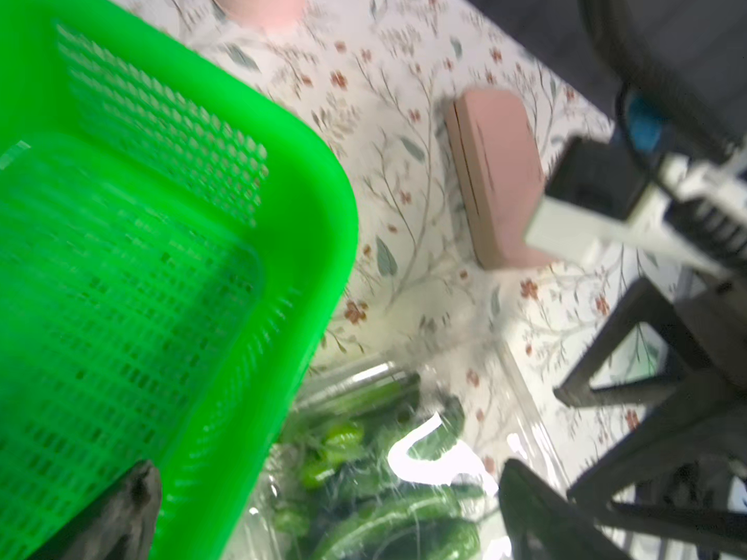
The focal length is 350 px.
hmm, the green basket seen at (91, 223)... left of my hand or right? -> left
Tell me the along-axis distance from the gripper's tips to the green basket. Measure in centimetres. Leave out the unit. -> 16.9
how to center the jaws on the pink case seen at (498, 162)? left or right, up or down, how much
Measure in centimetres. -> right by 15.1, up by 3.4
